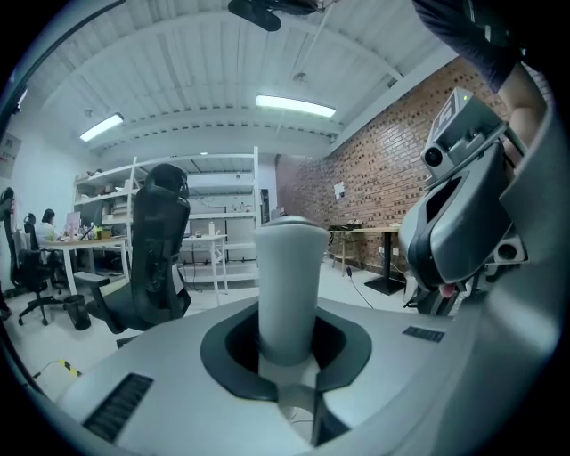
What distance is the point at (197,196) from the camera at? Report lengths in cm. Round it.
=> 211 cm.
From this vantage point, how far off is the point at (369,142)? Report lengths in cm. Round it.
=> Roughly 178 cm from the viewpoint.
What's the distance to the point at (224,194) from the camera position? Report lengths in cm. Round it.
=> 222 cm.
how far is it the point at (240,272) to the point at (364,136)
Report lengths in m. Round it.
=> roughly 2.99 m
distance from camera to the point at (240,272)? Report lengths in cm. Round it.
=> 186 cm.
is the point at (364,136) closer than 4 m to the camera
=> Yes.
